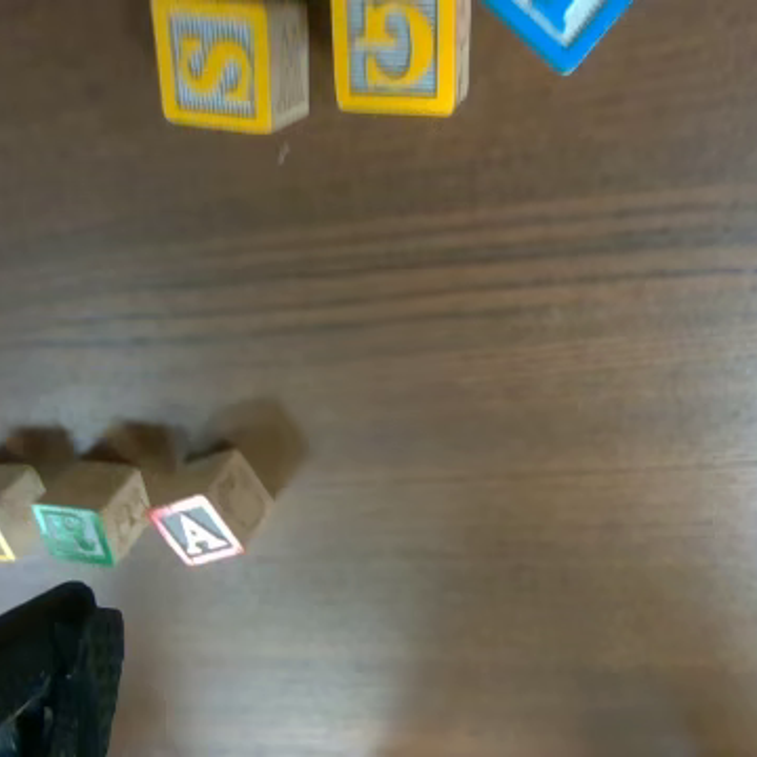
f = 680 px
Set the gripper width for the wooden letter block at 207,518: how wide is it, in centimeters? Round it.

4 centimeters

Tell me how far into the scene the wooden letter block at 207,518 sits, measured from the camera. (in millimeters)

257 millimeters

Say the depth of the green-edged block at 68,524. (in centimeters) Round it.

27 centimeters

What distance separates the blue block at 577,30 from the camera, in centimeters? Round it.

16 centimeters

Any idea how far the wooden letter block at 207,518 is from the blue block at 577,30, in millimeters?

205 millimeters

